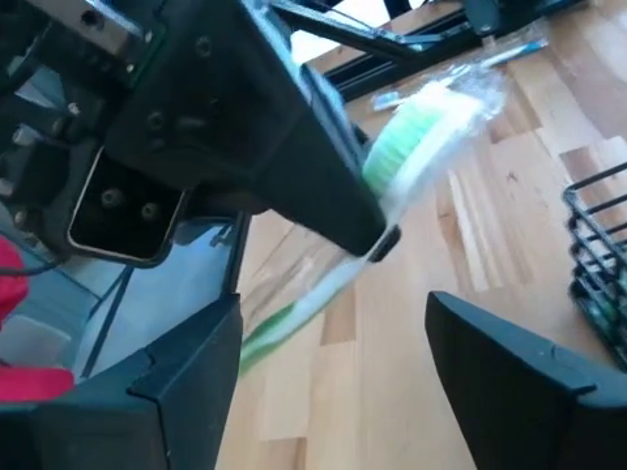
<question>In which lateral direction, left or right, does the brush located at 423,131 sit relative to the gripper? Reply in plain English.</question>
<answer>Relative to my fingers, the brush located at 423,131 is on my right.</answer>
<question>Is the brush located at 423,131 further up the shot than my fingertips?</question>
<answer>Yes.</answer>
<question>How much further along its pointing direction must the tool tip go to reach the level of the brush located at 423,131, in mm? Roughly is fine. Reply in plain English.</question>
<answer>Looking down the gripper's axis, the fingertips are behind the brush located at 423,131 by 12 millimeters.</answer>
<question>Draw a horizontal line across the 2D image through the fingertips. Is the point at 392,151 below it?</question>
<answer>No.</answer>
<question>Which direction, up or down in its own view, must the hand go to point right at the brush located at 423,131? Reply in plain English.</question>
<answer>In the gripper's camera frame, the direction toward the brush located at 423,131 is up.</answer>
